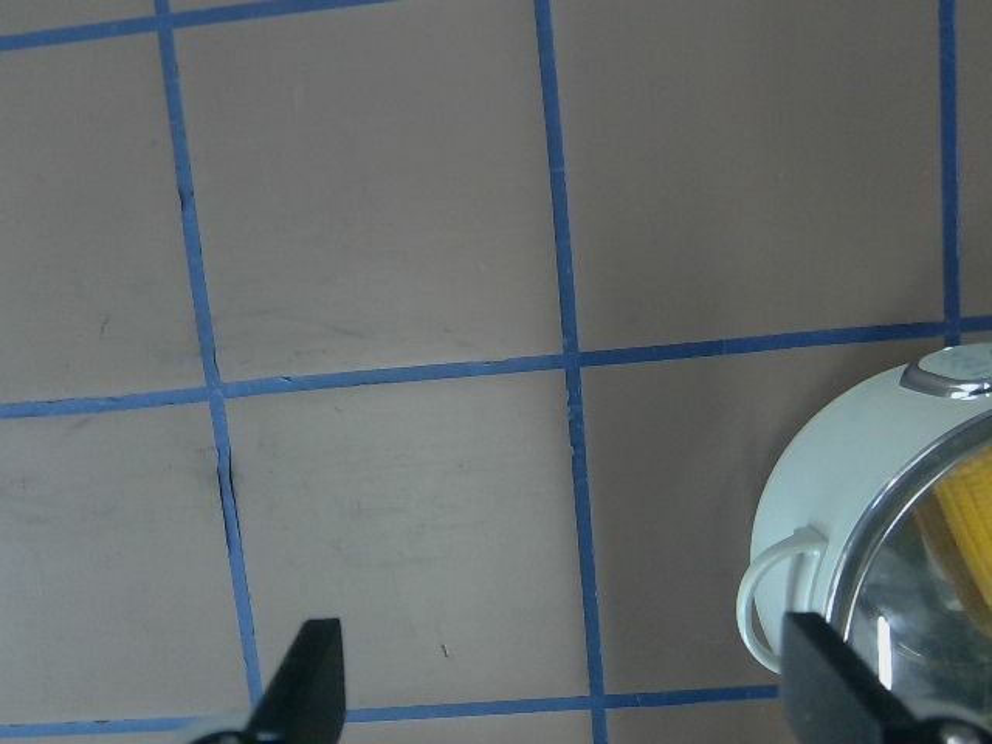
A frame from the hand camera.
Operator: camera to the pot at pixel x=820, y=510 distance pls
Measure in cm. Tell me briefly.
Robot: The camera is 36.9 cm from the pot at pixel x=820, y=510.
Operator: need to line the fingers up with the pot at pixel x=820, y=510, which way, left or right? Tell me briefly.
Robot: Looks like right.
